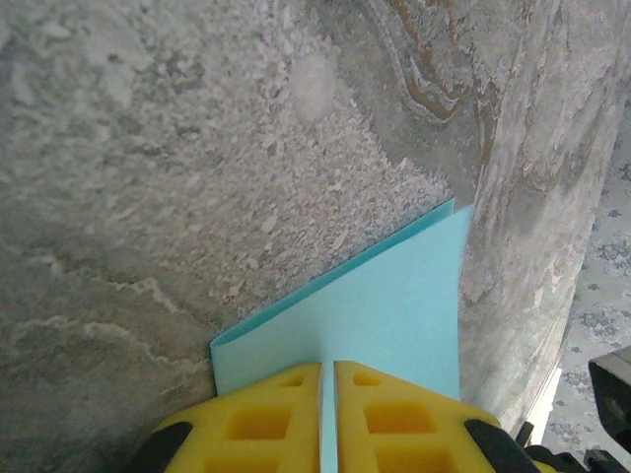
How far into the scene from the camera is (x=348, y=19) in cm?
7.5

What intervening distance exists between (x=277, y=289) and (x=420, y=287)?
6.7cm

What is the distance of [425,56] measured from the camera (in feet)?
0.323

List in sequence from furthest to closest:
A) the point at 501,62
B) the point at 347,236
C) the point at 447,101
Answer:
the point at 501,62 → the point at 447,101 → the point at 347,236

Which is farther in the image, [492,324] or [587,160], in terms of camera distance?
[587,160]

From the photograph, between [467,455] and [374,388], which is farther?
[374,388]

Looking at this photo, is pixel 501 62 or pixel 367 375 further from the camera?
pixel 501 62

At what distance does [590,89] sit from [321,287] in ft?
0.902

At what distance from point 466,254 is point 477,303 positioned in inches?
1.64

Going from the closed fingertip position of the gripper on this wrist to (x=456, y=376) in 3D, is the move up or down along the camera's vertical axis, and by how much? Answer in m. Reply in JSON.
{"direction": "down", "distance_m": 0.033}

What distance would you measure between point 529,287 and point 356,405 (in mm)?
250

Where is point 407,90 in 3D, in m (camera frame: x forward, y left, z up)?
(0.096, -0.022, 0.037)

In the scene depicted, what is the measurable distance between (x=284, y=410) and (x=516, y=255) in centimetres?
19.4

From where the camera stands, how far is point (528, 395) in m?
0.420

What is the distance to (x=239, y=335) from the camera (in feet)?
0.243

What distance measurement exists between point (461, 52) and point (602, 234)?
565mm

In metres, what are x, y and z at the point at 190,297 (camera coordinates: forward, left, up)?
(0.064, 0.021, -0.010)

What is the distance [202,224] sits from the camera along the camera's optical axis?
62 mm

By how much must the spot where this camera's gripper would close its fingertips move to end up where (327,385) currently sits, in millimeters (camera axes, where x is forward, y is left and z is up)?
(9, -1, -4)

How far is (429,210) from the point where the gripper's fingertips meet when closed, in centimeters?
6.2

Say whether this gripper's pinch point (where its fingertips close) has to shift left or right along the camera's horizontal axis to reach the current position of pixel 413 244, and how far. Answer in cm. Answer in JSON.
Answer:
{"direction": "right", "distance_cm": 2.7}

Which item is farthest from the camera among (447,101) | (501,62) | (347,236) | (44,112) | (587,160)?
(587,160)

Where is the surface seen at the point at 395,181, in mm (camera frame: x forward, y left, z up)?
(103, -20, 15)

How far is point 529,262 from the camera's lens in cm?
25.3

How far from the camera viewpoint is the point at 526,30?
14.6 centimetres

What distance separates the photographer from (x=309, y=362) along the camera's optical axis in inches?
3.43

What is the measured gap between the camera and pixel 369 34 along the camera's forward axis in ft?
0.264
